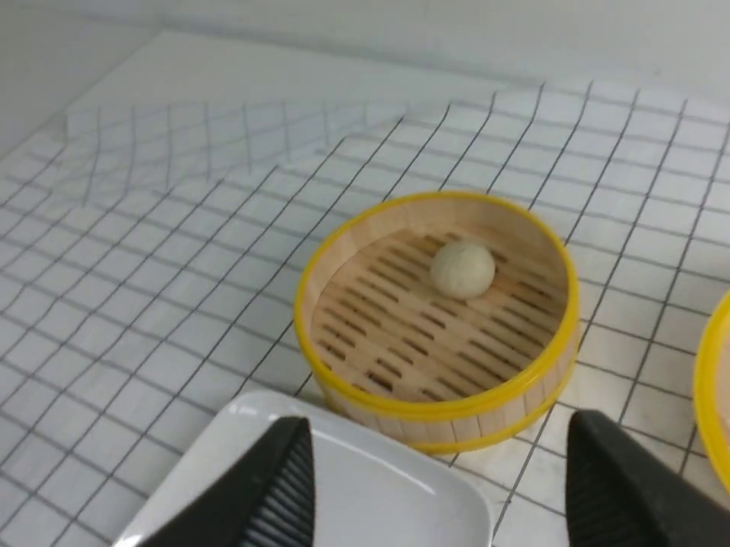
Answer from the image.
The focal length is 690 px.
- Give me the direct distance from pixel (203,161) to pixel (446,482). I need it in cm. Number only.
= 50.4
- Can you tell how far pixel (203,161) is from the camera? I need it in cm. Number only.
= 81.4
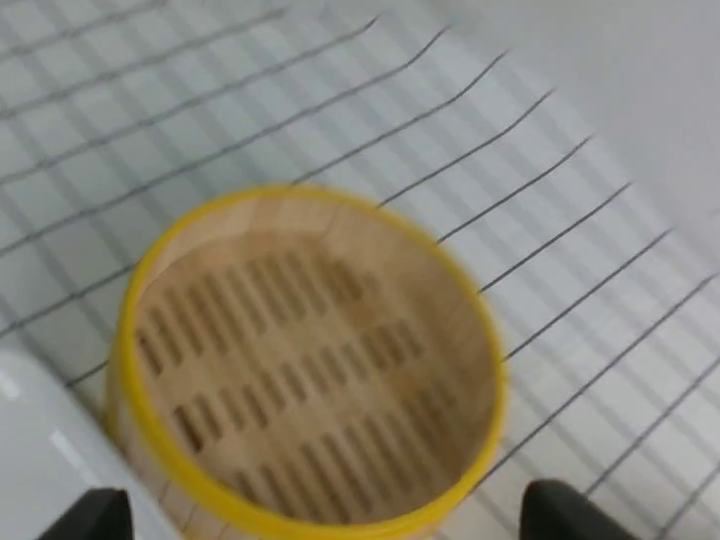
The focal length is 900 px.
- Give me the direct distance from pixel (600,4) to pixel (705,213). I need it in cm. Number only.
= 17.7
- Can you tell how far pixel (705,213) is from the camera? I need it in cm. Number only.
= 71.4
